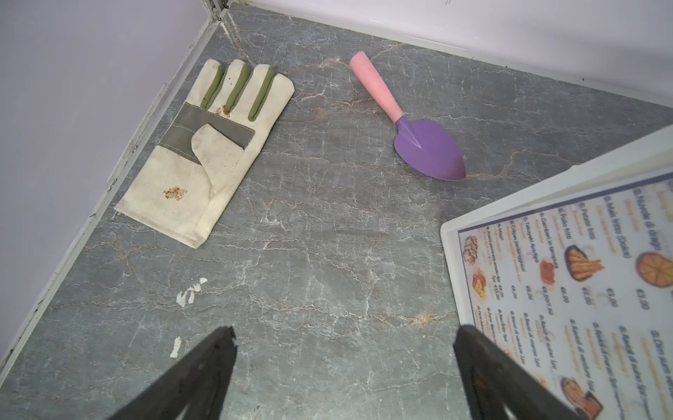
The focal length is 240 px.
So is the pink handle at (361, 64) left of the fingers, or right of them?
Right
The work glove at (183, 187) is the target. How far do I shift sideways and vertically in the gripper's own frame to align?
20.5 cm left, then 3.1 cm down
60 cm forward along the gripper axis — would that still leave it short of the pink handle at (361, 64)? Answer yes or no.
No
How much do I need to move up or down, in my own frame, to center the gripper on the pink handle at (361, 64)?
10.4 cm up
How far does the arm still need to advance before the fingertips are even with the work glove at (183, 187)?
~22.6 cm
